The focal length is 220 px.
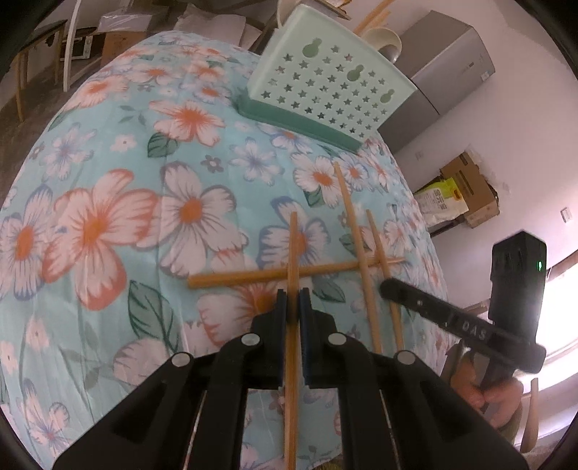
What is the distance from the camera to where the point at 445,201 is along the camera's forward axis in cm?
117.7

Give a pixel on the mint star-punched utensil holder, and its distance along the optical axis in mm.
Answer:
[324, 82], 192 mm

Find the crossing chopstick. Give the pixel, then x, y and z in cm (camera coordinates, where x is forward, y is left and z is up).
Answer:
(234, 278), at (11.4, 2.9, -1.8)

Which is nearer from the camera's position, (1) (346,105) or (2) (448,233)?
(1) (346,105)

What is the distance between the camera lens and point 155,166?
0.12m

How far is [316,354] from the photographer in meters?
0.07

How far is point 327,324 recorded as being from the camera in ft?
0.30

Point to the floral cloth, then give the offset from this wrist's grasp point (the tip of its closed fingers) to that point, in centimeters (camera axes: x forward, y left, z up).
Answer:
(108, 216), offset (-4.2, 9.6, 4.9)

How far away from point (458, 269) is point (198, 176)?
1.88 meters

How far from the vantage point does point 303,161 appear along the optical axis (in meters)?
0.21

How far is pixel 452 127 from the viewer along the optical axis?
145.4cm

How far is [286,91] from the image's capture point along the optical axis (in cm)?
19.7

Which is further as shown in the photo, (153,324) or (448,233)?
(448,233)

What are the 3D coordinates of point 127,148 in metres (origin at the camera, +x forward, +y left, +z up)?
(0.107, 0.106, 0.063)

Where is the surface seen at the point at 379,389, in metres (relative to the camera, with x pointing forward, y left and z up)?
(0.052, -0.027, -0.044)

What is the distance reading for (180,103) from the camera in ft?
0.50

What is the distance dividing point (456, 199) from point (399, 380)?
1.55 meters

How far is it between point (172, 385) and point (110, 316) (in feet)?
0.16

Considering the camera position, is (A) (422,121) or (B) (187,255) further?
(A) (422,121)

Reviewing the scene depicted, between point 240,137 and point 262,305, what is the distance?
14.6 centimetres
